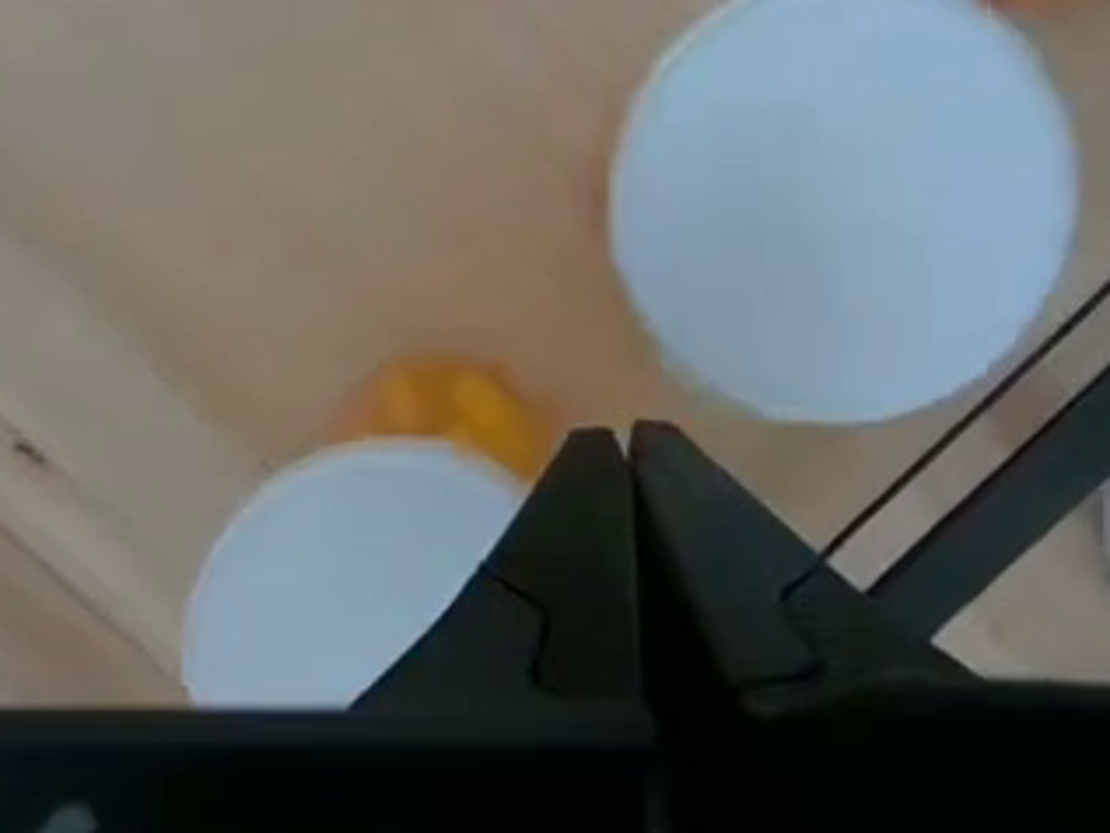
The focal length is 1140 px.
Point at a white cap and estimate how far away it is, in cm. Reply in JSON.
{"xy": [845, 159], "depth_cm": 10.6}
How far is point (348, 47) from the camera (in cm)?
17.3
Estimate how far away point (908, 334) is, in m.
0.109
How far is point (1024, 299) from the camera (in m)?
0.108
